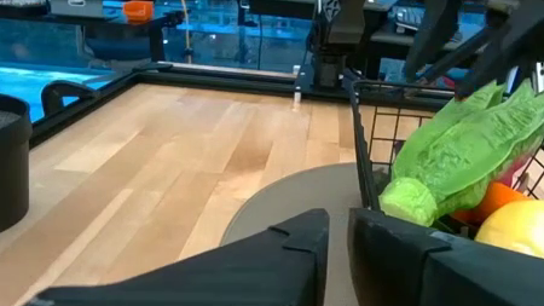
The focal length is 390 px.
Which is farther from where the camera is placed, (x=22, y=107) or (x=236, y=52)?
(x=236, y=52)

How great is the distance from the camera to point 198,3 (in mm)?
3189

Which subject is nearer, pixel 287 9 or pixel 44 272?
pixel 44 272

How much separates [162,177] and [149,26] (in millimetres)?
2082

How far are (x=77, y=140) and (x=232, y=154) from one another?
0.23m

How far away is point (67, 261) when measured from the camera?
14.22 inches

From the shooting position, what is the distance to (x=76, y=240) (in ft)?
1.28

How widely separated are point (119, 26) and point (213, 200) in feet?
7.08

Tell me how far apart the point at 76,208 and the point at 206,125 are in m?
0.32

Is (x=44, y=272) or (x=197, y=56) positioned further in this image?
(x=197, y=56)

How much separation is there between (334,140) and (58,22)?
214.3cm

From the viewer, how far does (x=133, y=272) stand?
0.35 m

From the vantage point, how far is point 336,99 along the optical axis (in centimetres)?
90.0

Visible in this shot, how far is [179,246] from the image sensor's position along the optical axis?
0.39m

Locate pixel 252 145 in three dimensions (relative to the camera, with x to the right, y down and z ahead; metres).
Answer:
(-0.031, -0.012, 0.643)

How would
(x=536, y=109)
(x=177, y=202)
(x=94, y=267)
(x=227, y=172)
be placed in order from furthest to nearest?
(x=227, y=172) > (x=177, y=202) > (x=94, y=267) > (x=536, y=109)

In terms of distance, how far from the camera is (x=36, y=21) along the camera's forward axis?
2208 mm

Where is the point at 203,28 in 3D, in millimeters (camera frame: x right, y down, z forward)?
(-546, -1008, 3232)

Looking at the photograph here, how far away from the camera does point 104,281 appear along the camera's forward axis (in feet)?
1.11

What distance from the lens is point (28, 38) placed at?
3.02 meters

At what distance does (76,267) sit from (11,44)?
3.35m

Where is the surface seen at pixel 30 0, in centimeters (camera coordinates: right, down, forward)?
(-129.2, -82.0, 220.8)

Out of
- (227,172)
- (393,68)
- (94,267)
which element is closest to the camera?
(94,267)
